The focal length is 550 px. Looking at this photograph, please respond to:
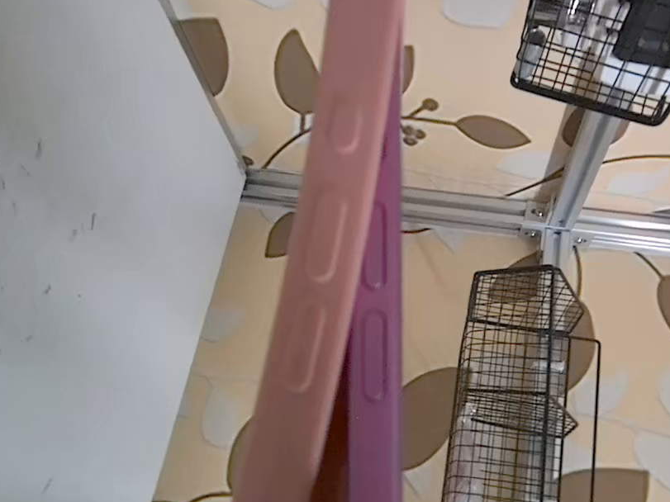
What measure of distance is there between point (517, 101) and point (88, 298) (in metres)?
0.44

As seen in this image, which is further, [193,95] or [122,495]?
[193,95]

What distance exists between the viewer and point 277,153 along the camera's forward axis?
74.5 cm

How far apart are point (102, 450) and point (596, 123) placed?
53.9 centimetres

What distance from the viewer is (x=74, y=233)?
0.44 metres

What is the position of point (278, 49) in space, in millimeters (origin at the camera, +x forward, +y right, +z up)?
(594, -54, 185)

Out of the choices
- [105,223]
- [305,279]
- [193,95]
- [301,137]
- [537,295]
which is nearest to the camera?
[305,279]

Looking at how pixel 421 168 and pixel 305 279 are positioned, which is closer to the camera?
pixel 305 279

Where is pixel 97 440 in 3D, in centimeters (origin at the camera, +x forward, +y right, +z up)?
(48.1, -20.5, -15.6)

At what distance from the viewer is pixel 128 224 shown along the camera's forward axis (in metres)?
0.51

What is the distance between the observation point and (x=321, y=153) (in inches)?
2.86

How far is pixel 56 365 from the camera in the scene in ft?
1.40

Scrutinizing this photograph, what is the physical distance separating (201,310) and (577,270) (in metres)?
0.46

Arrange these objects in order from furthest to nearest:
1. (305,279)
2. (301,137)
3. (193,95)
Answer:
(301,137) → (193,95) → (305,279)

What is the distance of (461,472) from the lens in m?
0.46

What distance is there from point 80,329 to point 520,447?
1.442ft

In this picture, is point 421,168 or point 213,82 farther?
point 421,168

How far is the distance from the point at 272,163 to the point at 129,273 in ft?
0.98

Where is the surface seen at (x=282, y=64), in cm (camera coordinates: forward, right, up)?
(61.1, -5.2, 17.7)

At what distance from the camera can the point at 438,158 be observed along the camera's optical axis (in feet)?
2.24

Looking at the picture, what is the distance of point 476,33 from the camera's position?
1.712 ft

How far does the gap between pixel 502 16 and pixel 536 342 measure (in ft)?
1.06

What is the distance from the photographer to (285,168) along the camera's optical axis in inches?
30.06
